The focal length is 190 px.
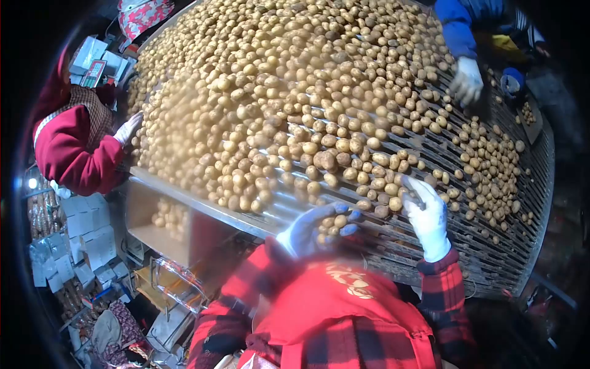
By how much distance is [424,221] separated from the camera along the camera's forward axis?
29.0cm

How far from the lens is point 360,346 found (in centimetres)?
15.4

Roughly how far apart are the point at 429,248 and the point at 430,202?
0.274ft

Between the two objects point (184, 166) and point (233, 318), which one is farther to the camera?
point (184, 166)

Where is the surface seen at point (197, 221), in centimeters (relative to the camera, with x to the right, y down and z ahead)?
(-53.2, 7.8, 80.8)

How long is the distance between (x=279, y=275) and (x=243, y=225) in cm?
17.4

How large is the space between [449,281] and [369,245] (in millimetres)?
265

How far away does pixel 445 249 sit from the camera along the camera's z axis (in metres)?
0.27

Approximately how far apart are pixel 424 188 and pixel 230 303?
0.42m

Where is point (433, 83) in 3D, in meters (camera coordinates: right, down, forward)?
(0.376, -0.364, 0.383)

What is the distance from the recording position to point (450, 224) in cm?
45.4

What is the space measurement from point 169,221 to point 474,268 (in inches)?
48.43

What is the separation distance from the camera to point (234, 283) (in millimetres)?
331

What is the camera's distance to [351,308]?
19.4 cm

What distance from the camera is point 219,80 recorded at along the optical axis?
0.37 m

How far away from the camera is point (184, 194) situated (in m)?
0.48

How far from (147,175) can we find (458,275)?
945mm

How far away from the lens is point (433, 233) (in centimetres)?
27.6

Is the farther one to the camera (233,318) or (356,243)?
(356,243)

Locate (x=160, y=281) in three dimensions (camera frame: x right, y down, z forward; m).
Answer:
(-0.744, 0.383, 0.685)
